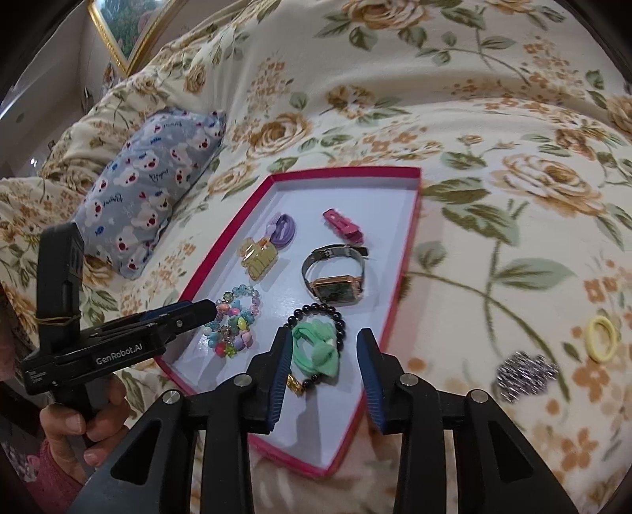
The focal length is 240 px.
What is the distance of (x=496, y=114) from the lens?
26.6 cm

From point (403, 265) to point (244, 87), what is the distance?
0.625 meters

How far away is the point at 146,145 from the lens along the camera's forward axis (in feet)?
1.566

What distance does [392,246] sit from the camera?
217 mm

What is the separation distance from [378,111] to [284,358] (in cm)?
48.8

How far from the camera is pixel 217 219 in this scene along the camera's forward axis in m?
0.417

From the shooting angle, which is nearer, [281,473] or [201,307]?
[281,473]

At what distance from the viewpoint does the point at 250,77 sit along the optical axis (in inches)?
18.01

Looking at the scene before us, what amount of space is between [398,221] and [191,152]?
63.0cm

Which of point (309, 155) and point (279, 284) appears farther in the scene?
point (309, 155)

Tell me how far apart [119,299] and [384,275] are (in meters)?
0.582

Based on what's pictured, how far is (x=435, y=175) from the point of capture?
258 mm

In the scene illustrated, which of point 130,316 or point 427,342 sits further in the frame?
point 130,316

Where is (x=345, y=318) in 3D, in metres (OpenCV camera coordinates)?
(0.019, 0.038, 0.191)

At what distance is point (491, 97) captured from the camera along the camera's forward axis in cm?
28.0

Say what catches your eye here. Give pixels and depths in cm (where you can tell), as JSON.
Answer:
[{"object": "watch", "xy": [336, 273]}, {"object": "pink clip", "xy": [344, 227], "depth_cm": 23.5}, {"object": "yellow hair ring", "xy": [601, 339]}, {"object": "green hair tie", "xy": [318, 348]}, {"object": "black bead bracelet", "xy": [316, 309]}, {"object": "purple bow", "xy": [283, 229], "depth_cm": 27.4}]

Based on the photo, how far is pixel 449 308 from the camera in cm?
16.1

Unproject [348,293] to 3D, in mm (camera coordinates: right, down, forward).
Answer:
(22, 18, 190)
